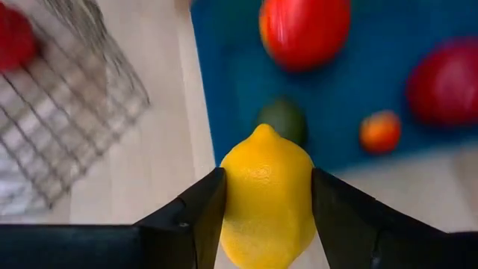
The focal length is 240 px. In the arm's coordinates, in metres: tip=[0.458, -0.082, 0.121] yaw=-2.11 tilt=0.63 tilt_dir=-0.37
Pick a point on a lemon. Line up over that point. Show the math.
Lemon: pixel (267, 196)
Where the gripper would land: (263, 179)
Gap right in the image ≈ 0.001 m
Gap up in the image ≈ -0.008 m
Image right, in the arm's axes = (cos(yaw), sin(yaw)) = (cos(-2.11), sin(-2.11)) = (-0.513, -0.858)
Image up, in the arm's axes = (-sin(yaw), cos(yaw)) = (0.858, -0.513)
Move = gap right · image right + gap up · image up = 0.001 · (-0.513, -0.858) + (-0.008) · (0.858, -0.513) = (-0.007, 0.003) m
New position = tip + move = (0.458, -0.082) + (-0.007, 0.003) = (0.451, -0.079) m
Distance to move = √((-0.007)² + 0.003²) = 0.008 m
Lined up before moving (within 0.02 m)? 0.008 < 0.02, so yes
